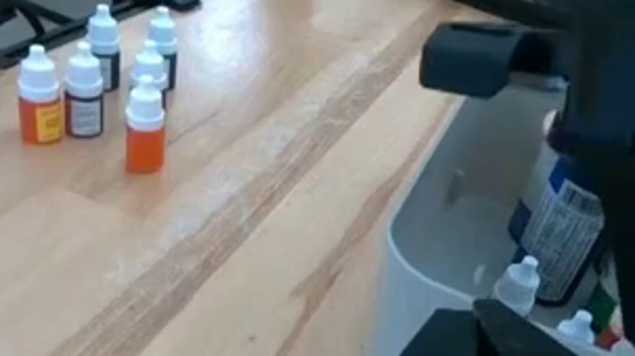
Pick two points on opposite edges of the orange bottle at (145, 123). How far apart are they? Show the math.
Real size ≈ 4.3 cm
Edges: (145, 86), (145, 172)
Size in pixels = 172 - 86 = 86 px
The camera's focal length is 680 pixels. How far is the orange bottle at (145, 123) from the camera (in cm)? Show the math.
Depth = focal length · real size / size in pixels = 680 · 4.3 / 86 = 34.0 cm
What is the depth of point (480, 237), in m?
0.362
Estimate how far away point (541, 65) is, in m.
0.219
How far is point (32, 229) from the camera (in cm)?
29.1
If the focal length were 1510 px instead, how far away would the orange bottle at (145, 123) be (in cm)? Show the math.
Depth = focal length · real size / size in pixels = 1510 · 4.3 / 86 = 75.5 cm
